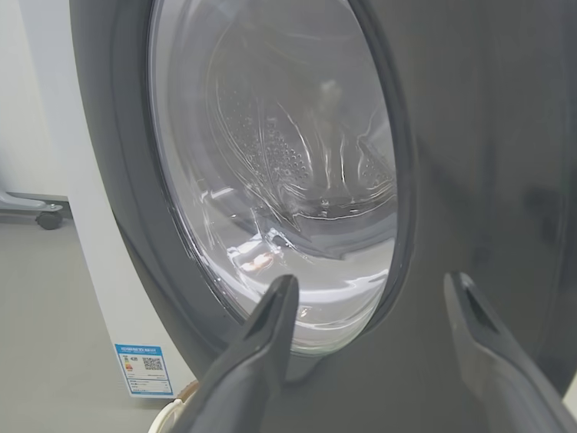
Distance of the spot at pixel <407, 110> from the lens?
5.2 inches
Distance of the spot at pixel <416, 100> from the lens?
5.0 inches
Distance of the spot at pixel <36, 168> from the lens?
47.2 inches
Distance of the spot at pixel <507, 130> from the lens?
4.1 inches
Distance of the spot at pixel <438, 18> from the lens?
4.5 inches
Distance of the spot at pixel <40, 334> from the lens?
32.1 inches
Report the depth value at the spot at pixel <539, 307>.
4.2 inches
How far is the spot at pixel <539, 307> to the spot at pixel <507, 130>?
2.3 inches
